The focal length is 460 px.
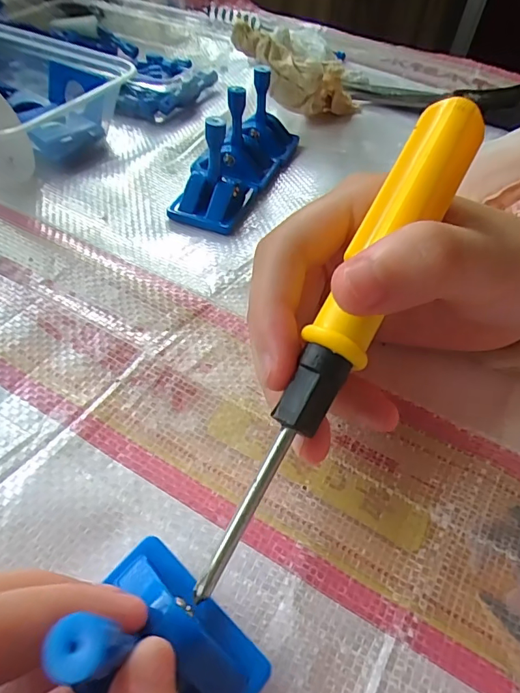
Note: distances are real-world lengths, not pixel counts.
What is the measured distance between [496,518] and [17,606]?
13.0 centimetres

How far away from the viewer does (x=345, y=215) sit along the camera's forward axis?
0.430 ft

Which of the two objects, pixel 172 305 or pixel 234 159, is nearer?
pixel 172 305

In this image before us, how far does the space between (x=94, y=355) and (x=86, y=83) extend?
198 mm

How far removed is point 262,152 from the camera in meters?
0.270

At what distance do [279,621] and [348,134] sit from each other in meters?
0.293

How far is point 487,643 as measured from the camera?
0.395ft

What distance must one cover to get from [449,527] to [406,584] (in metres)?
0.023

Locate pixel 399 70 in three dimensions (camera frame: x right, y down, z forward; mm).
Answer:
(124, -247, 413)

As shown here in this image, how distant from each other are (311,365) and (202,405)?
2.31 inches

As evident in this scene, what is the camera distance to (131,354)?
17.0 cm

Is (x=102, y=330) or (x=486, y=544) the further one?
(x=102, y=330)

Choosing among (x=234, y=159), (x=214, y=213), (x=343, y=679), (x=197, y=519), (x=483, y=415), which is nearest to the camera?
(x=343, y=679)

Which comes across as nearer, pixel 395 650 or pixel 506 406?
pixel 395 650

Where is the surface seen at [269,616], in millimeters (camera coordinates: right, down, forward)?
(2, 70, 121)

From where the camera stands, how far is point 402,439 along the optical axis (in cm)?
16.0

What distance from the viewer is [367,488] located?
14.4 centimetres

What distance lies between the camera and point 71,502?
135 mm

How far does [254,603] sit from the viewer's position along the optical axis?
0.123 m

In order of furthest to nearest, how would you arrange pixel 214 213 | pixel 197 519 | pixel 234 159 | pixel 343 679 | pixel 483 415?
1. pixel 234 159
2. pixel 214 213
3. pixel 483 415
4. pixel 197 519
5. pixel 343 679

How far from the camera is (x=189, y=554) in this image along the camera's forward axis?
0.130 m

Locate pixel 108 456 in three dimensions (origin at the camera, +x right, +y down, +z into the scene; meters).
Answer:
(-0.048, 0.035, 0.147)
